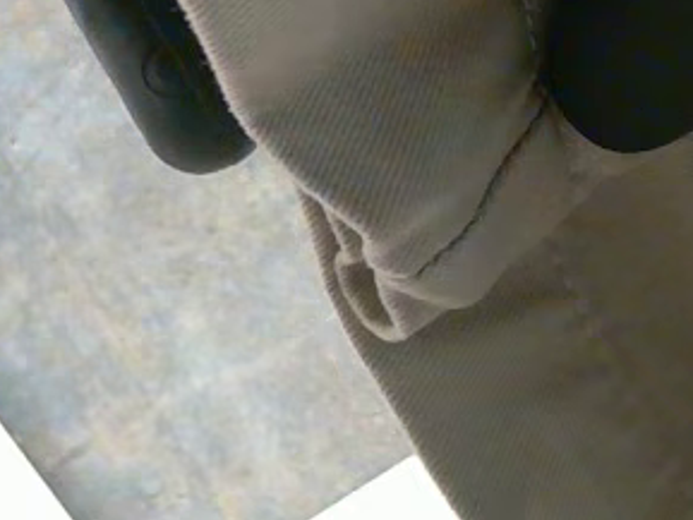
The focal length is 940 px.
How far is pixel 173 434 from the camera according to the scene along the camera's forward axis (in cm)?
71.9

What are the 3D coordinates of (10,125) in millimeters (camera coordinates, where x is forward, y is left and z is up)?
(674, 231, 95)

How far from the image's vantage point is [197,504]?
2.396 feet

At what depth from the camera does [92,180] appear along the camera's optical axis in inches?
26.79

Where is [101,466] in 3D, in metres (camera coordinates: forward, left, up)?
(0.726, 0.175, -0.147)

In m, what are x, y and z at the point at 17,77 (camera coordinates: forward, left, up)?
(0.667, 0.226, 0.127)

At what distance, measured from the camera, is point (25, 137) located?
26.60 inches

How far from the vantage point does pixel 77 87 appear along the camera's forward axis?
667mm

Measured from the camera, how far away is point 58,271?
2.282ft

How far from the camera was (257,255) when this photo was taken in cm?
68.8

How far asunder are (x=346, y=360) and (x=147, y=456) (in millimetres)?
161

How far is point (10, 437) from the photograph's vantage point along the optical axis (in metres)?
0.720

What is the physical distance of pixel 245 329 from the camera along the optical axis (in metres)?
0.700
